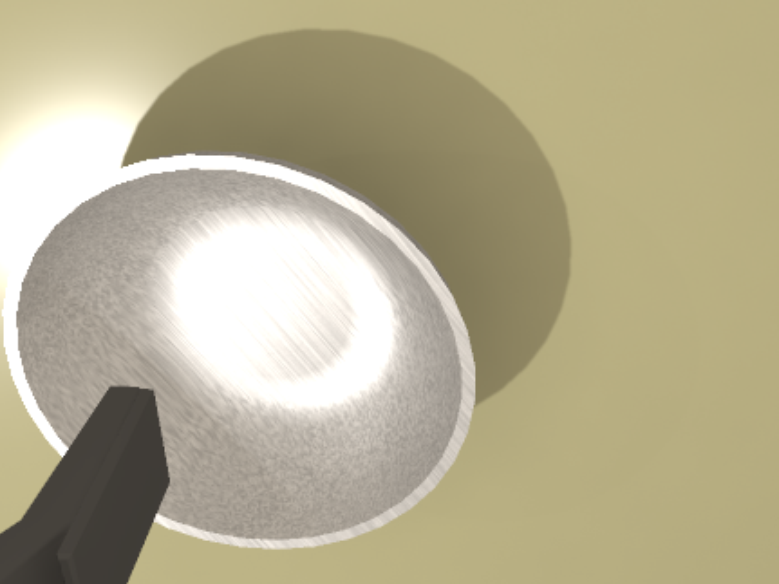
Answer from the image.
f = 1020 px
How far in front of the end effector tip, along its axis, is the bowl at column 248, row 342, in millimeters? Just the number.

90

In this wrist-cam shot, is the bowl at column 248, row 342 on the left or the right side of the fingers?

left

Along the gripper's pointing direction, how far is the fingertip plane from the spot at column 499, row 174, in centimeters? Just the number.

9.3

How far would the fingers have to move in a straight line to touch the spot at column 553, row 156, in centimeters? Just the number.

9.3

